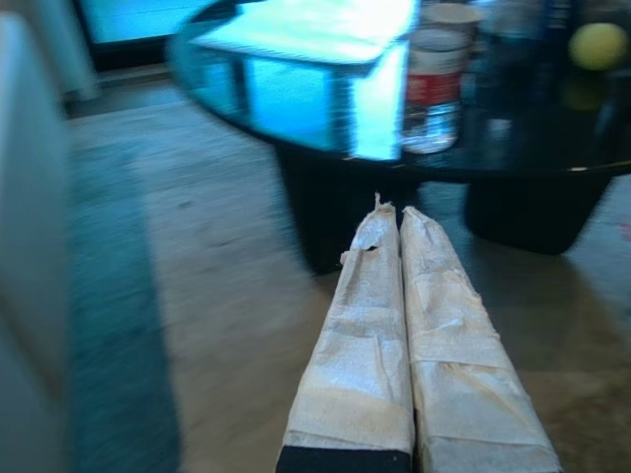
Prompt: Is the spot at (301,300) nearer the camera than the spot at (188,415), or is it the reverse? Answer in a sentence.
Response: Depth-wise, of the spot at (301,300) and the spot at (188,415), the nearer is the spot at (188,415).

